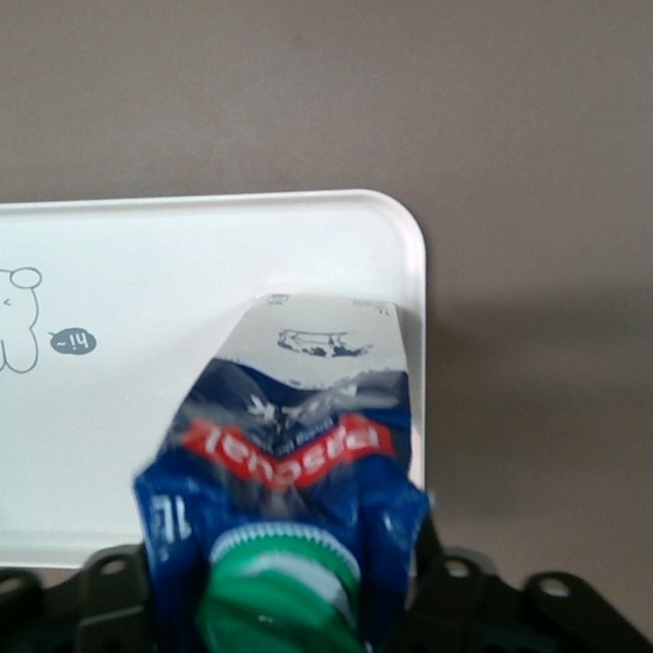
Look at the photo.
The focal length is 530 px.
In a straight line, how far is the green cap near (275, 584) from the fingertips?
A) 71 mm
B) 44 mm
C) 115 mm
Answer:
A
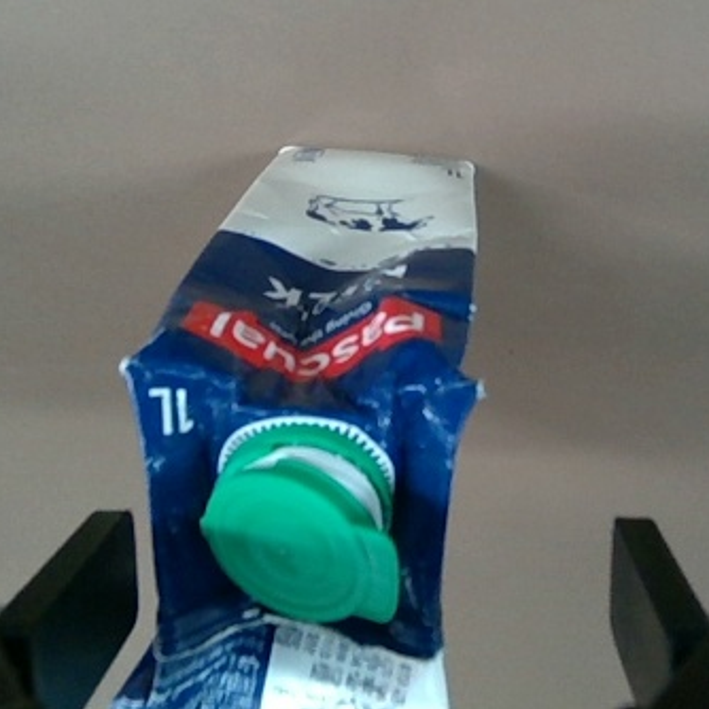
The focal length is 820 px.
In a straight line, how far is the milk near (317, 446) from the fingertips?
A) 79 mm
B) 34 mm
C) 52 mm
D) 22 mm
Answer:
B
